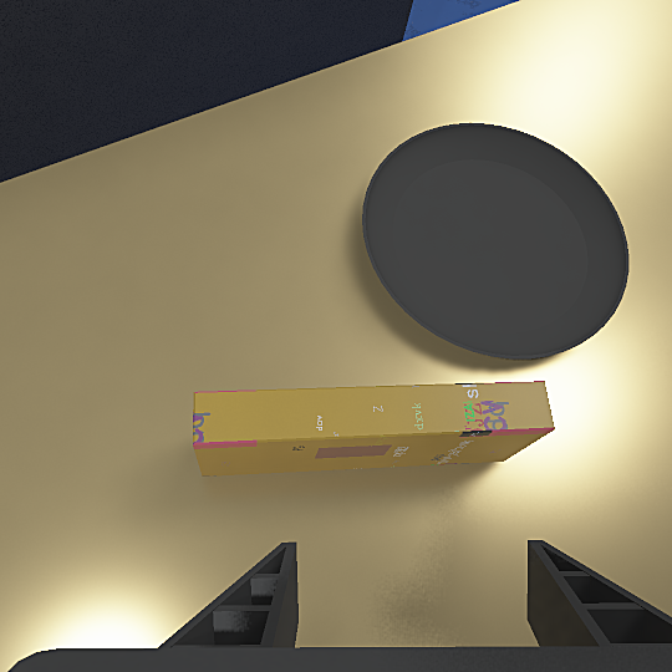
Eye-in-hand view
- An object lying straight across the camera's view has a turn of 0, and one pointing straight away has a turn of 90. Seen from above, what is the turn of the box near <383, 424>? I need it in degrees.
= 4
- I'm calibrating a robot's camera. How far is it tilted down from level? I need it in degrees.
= 65
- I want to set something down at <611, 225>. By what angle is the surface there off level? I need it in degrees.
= 38
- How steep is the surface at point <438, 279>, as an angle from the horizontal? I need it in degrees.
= 0
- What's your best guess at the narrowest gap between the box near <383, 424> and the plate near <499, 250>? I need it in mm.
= 29
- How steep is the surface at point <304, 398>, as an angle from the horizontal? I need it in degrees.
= 0
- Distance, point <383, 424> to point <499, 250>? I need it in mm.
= 160
